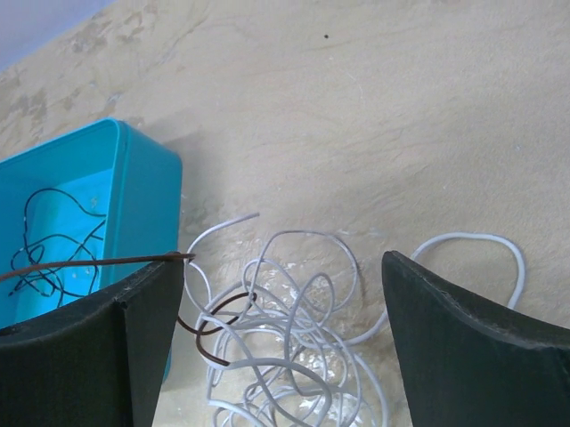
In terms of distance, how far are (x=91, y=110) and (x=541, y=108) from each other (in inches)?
15.15

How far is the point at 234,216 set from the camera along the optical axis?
267mm

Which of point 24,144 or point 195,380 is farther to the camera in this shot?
point 24,144

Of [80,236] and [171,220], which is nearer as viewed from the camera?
[171,220]

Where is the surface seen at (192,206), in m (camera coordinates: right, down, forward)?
(-0.069, -0.005, 0.289)

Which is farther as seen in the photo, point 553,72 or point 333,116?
point 333,116

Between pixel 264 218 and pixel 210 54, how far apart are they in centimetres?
16.6

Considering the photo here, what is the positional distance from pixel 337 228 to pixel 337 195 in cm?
2.1

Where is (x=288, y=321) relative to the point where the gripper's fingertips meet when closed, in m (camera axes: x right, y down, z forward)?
(0.003, 0.046, 0.076)

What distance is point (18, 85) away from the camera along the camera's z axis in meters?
0.487

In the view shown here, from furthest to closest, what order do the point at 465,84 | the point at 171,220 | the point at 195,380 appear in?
the point at 171,220 > the point at 195,380 > the point at 465,84

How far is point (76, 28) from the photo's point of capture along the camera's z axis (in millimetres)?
461

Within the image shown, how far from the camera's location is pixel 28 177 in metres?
0.353

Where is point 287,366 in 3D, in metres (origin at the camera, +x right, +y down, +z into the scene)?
(0.001, 0.084, 0.212)

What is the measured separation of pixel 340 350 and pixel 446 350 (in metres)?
0.125

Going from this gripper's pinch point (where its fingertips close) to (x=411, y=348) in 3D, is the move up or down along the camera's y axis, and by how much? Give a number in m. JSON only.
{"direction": "down", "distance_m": 0.023}

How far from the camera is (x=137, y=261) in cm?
24.3

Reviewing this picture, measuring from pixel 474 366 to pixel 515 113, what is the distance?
0.173 metres

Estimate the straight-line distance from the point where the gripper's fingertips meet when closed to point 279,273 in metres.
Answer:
0.091

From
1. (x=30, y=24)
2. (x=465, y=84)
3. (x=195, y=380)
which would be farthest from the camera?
(x=30, y=24)

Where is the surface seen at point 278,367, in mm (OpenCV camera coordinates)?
(-4, 89, 221)

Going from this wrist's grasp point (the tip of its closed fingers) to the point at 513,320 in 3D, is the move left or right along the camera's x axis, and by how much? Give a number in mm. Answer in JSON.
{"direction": "right", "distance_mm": 49}

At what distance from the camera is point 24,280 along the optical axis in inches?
13.77

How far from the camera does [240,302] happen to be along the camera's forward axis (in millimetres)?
245

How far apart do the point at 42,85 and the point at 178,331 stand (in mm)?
372

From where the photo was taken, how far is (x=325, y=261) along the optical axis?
22.7 cm

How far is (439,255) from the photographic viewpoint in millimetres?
200
